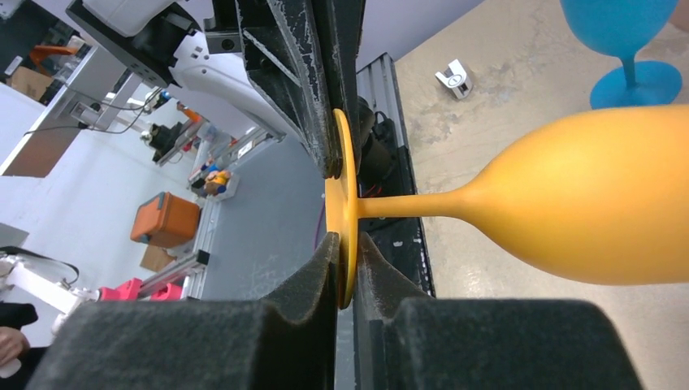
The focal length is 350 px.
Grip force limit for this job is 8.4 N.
**Question:** Project the fingertip-to-small white clip at (453, 79) vector onto the approach axis: how long is it? A rough figure will do.
**Answer:** 38 cm

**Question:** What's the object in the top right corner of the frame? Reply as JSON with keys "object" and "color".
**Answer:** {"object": "goblet", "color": "blue"}

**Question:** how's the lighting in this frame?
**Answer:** Bright and fairly even.

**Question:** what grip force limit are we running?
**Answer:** The grip force limit is 8.4 N.

**Question:** Where is the small white clip at (453, 79) left-right relative to the gripper fingers, and how far? A rough figure will do.
**Answer:** 15 cm to the right

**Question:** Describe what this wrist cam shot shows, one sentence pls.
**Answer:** A gripper is holding a yellow plastic goblet by its base above a light tabletop, with a blue goblet nearby and a cluttered workspace with another robot arm in the background.

